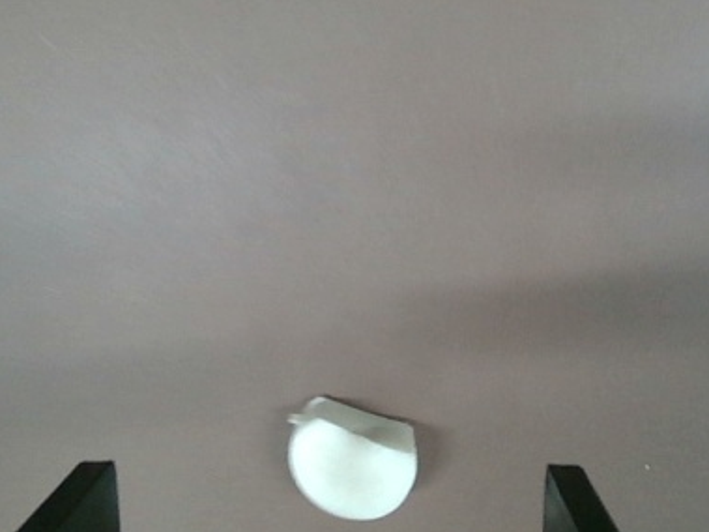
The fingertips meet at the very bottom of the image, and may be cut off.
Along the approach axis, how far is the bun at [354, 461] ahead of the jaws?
around 7 in
